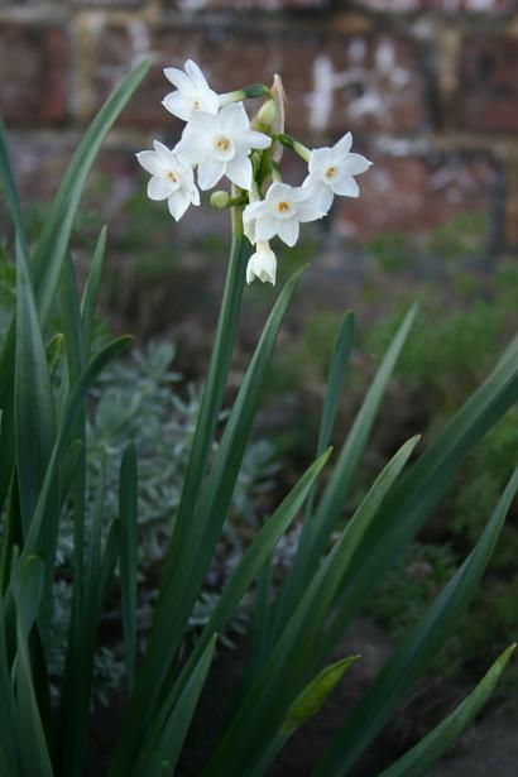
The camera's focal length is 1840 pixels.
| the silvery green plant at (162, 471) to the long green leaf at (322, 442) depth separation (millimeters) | 174 |
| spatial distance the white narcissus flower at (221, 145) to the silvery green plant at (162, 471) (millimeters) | 311 |
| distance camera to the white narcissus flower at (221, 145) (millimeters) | 557 |
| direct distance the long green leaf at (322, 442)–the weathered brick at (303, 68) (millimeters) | 666 |
